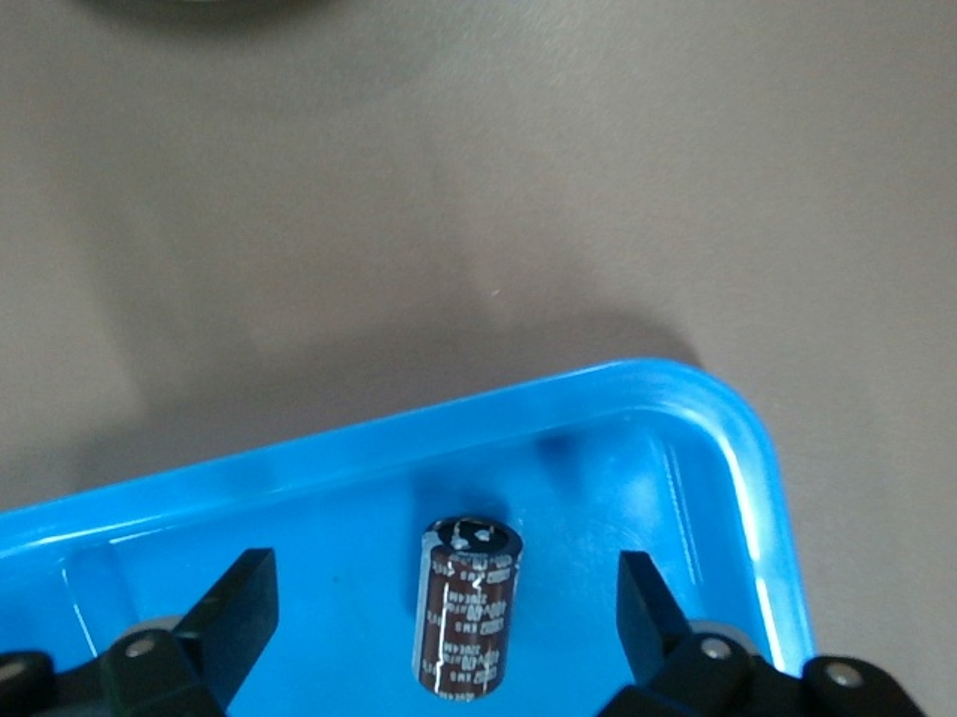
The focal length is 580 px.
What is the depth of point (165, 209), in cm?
18.2
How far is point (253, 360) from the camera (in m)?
0.188
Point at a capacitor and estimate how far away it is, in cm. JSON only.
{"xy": [470, 553], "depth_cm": 16.6}
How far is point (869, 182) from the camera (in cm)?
16.4
